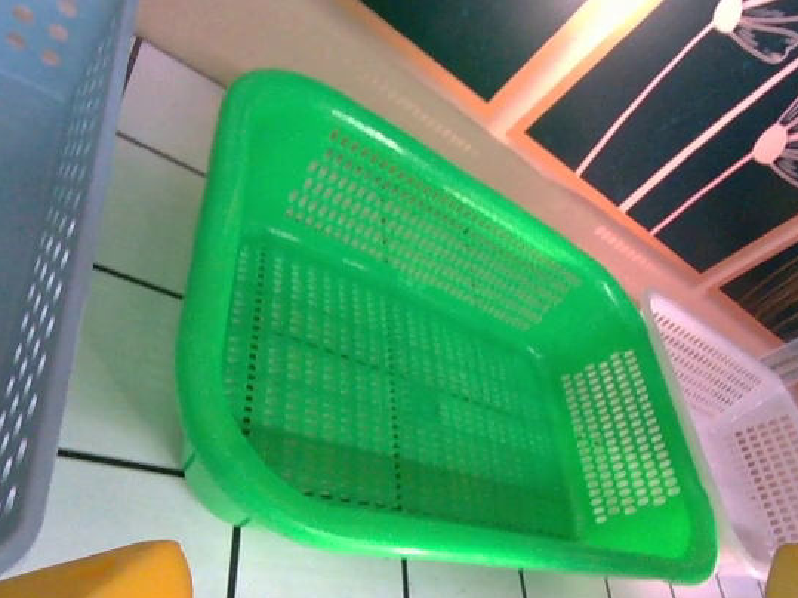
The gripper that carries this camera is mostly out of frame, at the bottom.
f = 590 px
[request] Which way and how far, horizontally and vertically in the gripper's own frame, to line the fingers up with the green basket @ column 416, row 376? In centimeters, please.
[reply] Left: 4 cm; down: 12 cm.
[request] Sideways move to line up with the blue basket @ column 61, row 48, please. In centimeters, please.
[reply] Left: 21 cm.
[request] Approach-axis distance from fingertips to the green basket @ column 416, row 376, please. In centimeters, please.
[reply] About 30 cm.
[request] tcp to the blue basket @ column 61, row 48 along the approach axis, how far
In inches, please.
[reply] About 10 in.
